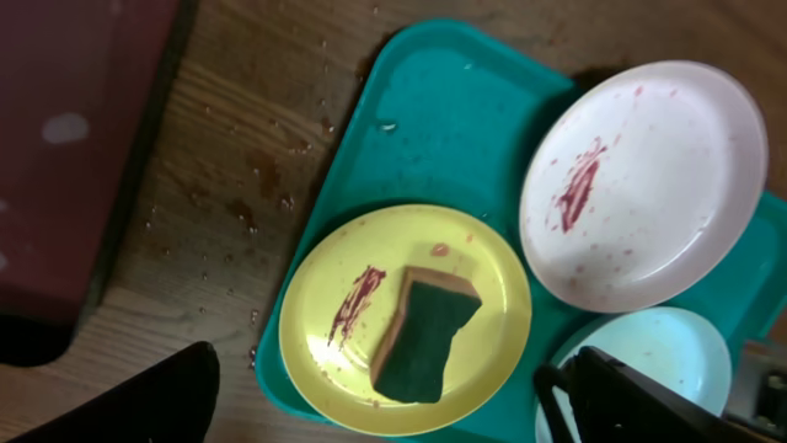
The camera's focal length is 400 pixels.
fingertips to the yellow-green plate seen at (400, 235) (centimeters) = 19.5
jaw tips to the white plate seen at (662, 131) forward along the approach axis (centimeters) = 21.6
the sponge offset from gripper (L/R) (centimeters) = right: 3.0
the white plate seen at (662, 131) left-right offset from the fingertips (centimeters) = right: 19.3
the sponge forward separation from the jaw tips along the gripper's axis (centimeters) = 15.3
